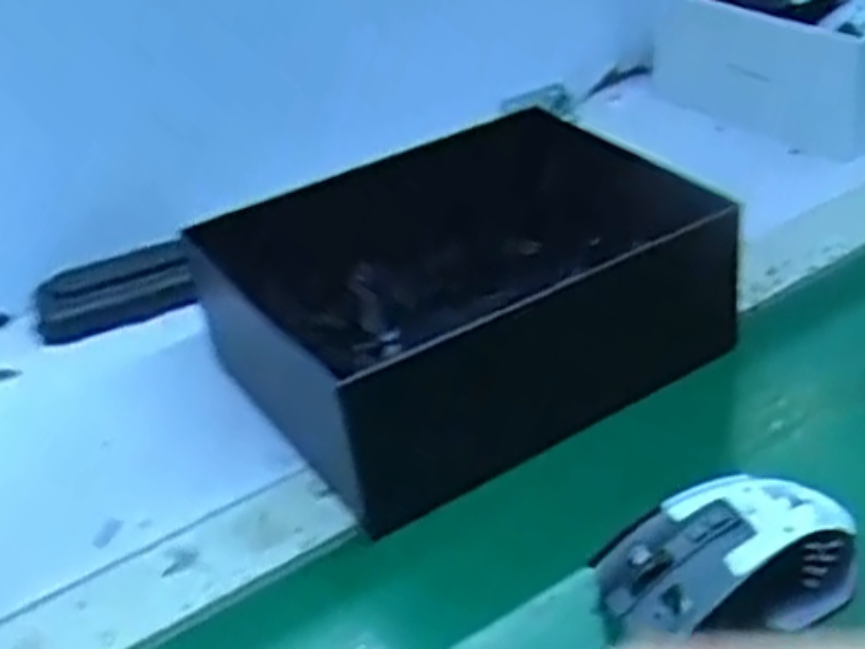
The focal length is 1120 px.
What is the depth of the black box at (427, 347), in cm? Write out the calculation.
Endpoints: (279, 432), (726, 196)
Actual size: about 26.2 cm
Size in pixels = sqrt((726 - 279)^2 + (432 - 196)^2) = 505 px
Distance = focal length * actual size / size in pixels = 1120 * 26.2 / 505 = 58.1 cm
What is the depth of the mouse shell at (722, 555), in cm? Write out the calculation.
Endpoints: (588, 561), (855, 550)
Actual size: about 11.0 cm
Size in pixels = sqrt((855 - 588)^2 + (561 - 550)^2) = 267 px
Distance = focal length * actual size / size in pixels = 1120 * 11.0 / 267 = 46.1 cm
